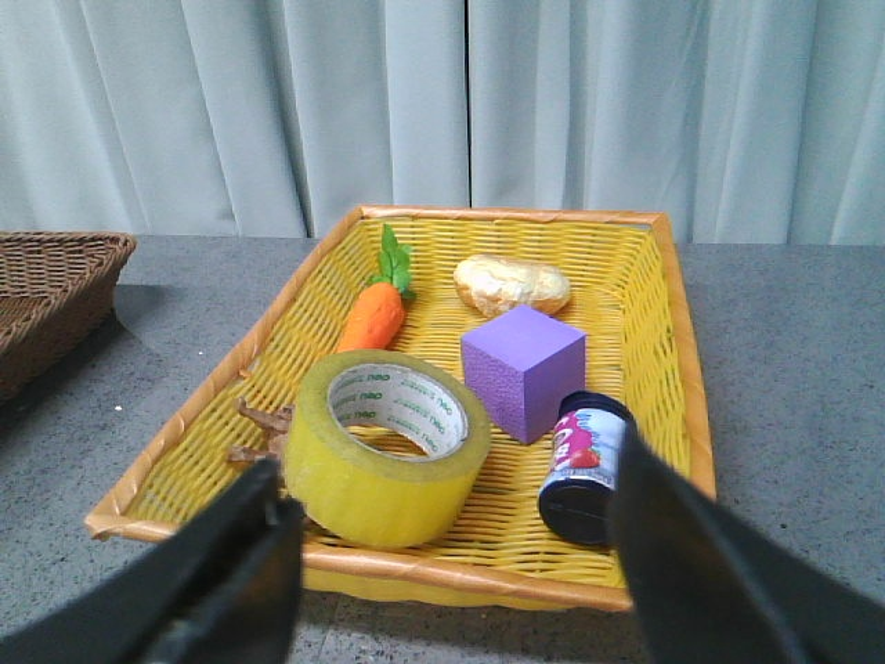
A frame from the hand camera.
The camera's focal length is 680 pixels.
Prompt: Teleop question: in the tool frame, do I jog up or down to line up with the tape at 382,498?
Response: down

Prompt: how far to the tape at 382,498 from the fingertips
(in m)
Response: 0.229

